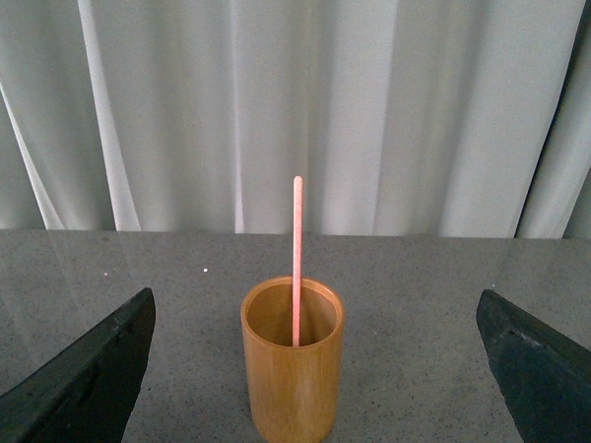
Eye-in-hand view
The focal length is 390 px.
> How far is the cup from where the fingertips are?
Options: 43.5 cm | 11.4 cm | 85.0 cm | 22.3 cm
22.3 cm
